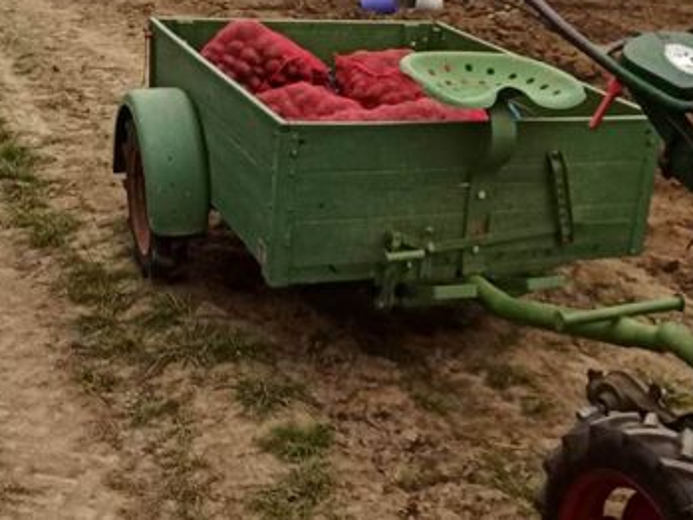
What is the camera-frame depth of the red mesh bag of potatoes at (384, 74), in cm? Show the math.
Edge pixels: (334, 59), (424, 96)
Actual size parallel to the image plane: about 38.0 cm
Size in pixels = sqrt((424 - 334)^2 + (96 - 59)^2) = 97 px
Focal length: about 1210 px
Depth = focal length * actual size / size in pixels = 1210 * 38.0 / 97 = 474.0 cm
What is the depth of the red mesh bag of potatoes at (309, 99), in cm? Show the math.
Edge pixels: (262, 102), (357, 102)
Actual size parallel to the image plane: about 33.6 cm
Size in pixels = 357 - 262 = 95 px
Depth = focal length * actual size / size in pixels = 1210 * 33.6 / 95 = 428.0 cm
